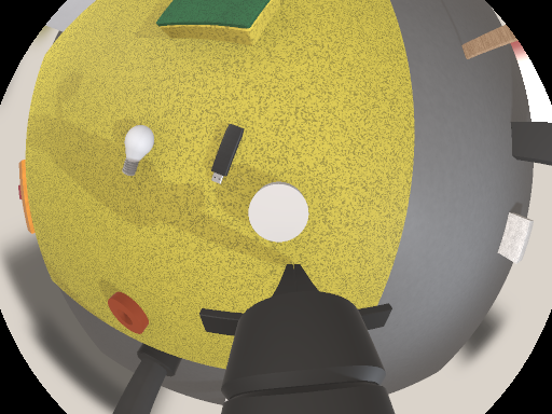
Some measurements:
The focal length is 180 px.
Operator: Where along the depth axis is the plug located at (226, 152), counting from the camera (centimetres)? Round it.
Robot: About 13 centimetres from the camera.
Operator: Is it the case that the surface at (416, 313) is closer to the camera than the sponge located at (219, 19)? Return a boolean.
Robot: false
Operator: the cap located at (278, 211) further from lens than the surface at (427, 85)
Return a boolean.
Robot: false
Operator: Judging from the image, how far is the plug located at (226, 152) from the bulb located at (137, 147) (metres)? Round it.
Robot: Looks like 0.07 metres.
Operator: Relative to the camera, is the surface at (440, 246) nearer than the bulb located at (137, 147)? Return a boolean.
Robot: false
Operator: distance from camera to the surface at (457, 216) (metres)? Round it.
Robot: That's 0.96 metres.
